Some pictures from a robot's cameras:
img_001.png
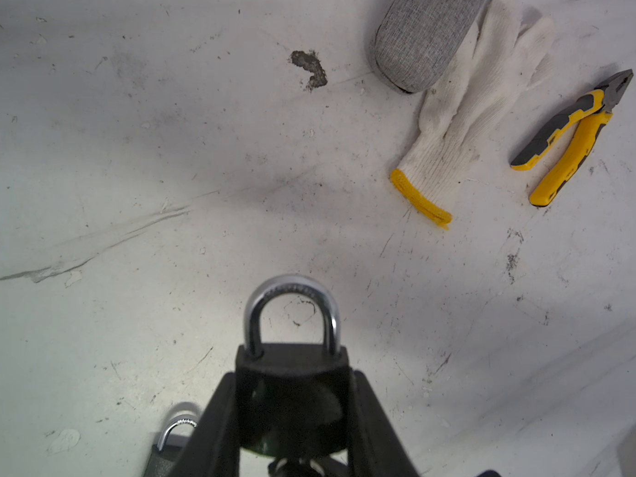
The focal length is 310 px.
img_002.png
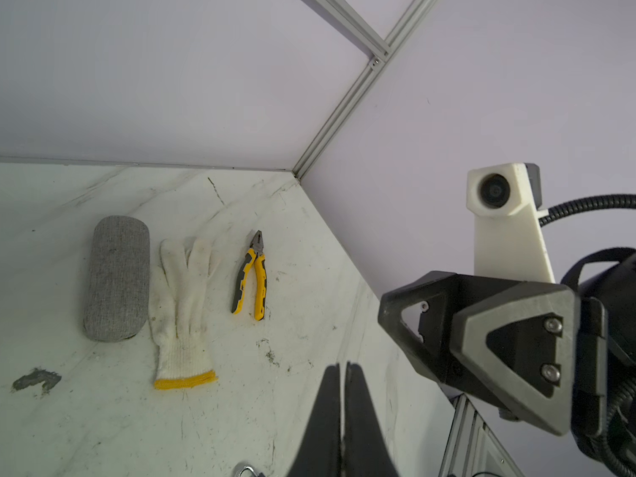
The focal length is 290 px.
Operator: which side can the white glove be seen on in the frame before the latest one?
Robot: right
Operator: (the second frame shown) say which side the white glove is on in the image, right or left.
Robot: left
